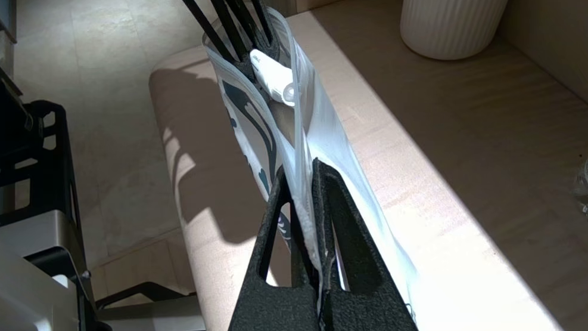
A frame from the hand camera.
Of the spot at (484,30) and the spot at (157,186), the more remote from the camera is the spot at (157,186).
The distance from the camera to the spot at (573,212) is 281 mm.
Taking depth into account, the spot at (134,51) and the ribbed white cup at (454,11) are 1835 mm apart.
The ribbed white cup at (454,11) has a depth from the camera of 349 mm.
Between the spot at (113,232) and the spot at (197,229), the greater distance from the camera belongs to the spot at (113,232).
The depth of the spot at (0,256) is 286 mm.
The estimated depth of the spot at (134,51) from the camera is 1872 mm.
